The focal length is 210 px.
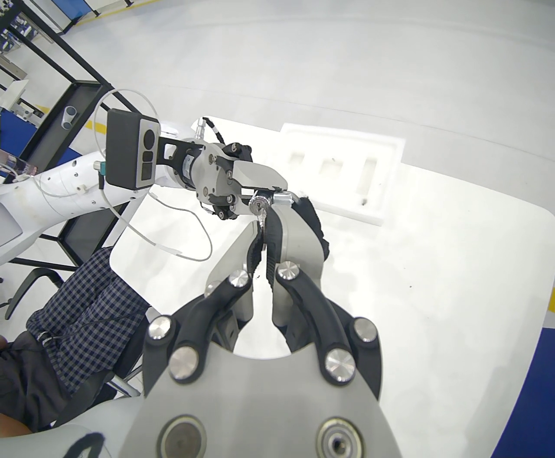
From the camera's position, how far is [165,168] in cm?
29.6

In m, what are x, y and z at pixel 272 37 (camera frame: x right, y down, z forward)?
(0.023, -1.657, 1.809)

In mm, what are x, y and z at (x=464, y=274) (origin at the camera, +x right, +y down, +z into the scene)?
(382, 110, 378)

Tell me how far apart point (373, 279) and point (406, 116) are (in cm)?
120.3

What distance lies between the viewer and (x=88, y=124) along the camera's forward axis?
2186mm

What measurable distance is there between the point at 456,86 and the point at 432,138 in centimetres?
41.6

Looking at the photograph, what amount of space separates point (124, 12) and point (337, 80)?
15.804ft

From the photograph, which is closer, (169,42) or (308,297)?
(308,297)

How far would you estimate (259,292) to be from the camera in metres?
0.48

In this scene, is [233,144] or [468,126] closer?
[233,144]

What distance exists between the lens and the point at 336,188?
478 mm

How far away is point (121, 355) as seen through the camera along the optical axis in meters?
0.66

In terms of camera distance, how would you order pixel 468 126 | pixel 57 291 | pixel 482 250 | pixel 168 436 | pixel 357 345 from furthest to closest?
1. pixel 468 126
2. pixel 57 291
3. pixel 482 250
4. pixel 357 345
5. pixel 168 436

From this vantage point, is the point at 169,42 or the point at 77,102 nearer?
the point at 77,102

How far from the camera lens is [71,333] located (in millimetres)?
621

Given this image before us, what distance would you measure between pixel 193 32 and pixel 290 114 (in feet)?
6.51

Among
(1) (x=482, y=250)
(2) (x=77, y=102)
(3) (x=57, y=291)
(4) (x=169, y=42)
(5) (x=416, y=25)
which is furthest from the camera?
(4) (x=169, y=42)

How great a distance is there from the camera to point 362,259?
0.44 m

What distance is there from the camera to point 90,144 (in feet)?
6.71

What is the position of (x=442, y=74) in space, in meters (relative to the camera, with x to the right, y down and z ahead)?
(1.080, -0.906, 1.182)

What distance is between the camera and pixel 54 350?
59.2cm

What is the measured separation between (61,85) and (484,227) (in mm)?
4666

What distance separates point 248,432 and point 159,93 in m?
2.67
